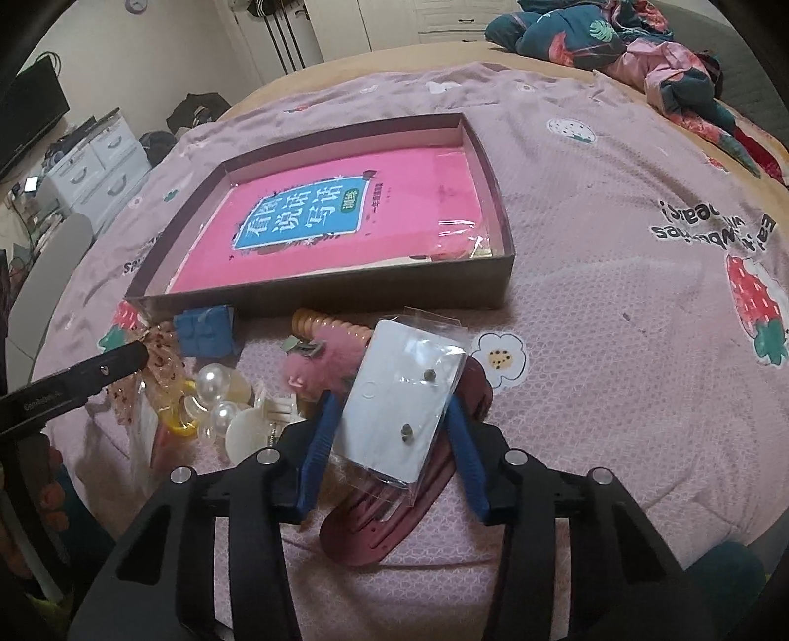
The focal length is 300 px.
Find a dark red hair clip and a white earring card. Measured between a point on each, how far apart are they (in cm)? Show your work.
Dark red hair clip: at (395, 513), depth ≈ 11.1 cm
White earring card: at (400, 409), depth ≈ 11.9 cm
Gap in the image plane ≈ 4.6 cm
Depth gap = 11.9 - 11.1 = 0.8 cm
Total distance = √(gap in the image plane² + depth gap²) = √(4.6² + 0.8²) = 4.7 cm
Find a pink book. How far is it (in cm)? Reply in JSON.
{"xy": [345, 217], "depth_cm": 23.4}
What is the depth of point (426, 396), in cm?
11.9
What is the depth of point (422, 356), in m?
0.126
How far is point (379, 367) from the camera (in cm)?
12.7
